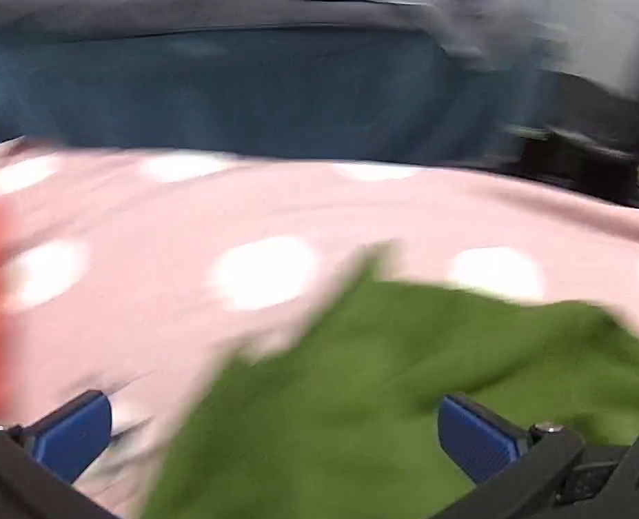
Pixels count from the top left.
front-most of the spot at <372, 384>, the spot at <212, 290>	The spot at <372, 384>.
the spot at <500, 21> depth value	678 mm.
the spot at <373, 191> camera distance	468 mm.
